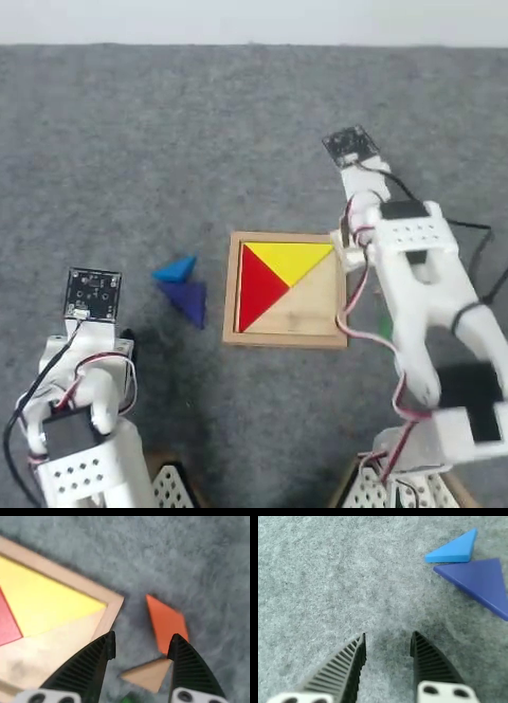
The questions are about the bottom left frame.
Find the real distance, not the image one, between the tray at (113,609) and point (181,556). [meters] Best guess: 0.072 meters.
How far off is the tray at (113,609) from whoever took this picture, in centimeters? Its depth is about 14.3 centimeters.
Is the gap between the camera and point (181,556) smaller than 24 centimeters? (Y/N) Y
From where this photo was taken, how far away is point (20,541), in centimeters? Roughly 14.1 centimeters from the viewpoint.
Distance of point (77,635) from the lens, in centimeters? Its depth is about 14.8 centimeters.
